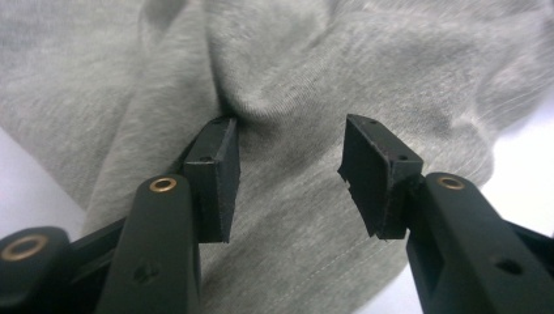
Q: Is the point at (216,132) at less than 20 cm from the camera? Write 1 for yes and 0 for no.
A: 1
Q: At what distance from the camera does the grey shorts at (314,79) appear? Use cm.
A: 12.6 cm
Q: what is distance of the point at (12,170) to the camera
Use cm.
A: 10.0 cm
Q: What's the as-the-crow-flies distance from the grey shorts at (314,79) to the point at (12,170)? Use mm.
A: 120 mm
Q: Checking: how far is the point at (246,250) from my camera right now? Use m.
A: 0.108 m
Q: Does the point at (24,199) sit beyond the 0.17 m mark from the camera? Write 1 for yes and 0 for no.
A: 0
